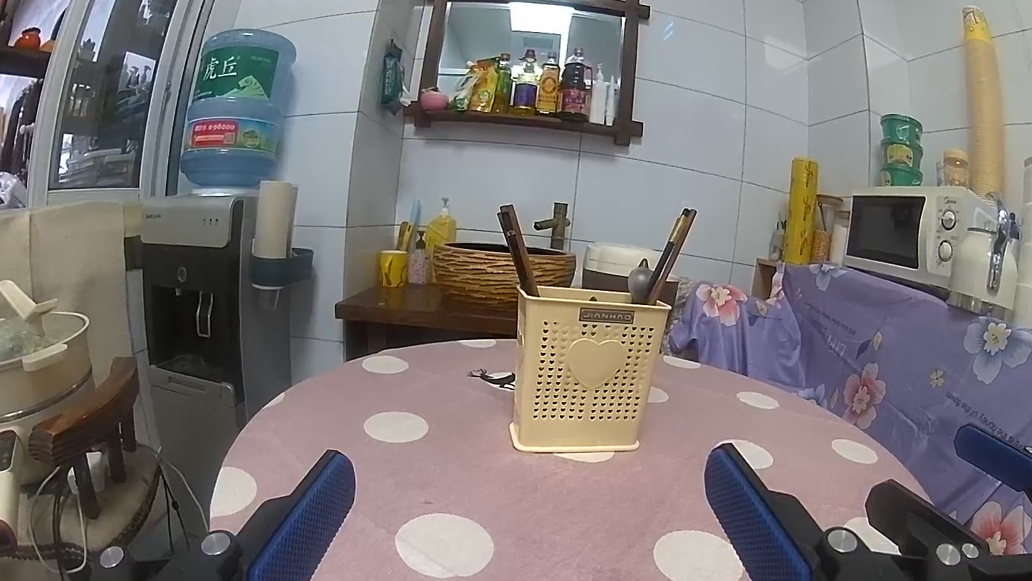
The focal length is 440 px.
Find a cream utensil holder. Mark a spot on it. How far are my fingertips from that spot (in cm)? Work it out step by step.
Where the fingertips would meet: at (529, 440), depth ≈ 13.1 cm
Cream utensil holder: at (585, 347), depth ≈ 39.9 cm
Ahead = object depth - fingertip depth = 39.9 - 13.1 = 26.8 cm
Right of the fingertips ≈ 5.1 cm
Down from the fingertips ≈ -1.5 cm
Total distance = sqrt(ahead^2 + right^2 + down^2) = sqrt(26.8^2 + 5.1^2 + (-1.5)^2) = 27.3 cm
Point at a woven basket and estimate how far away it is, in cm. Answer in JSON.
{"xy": [478, 274], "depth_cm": 102.1}
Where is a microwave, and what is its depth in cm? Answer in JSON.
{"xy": [886, 238], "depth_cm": 86.2}
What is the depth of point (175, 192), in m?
0.845
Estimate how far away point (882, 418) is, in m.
0.684
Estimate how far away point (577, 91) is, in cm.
119.8
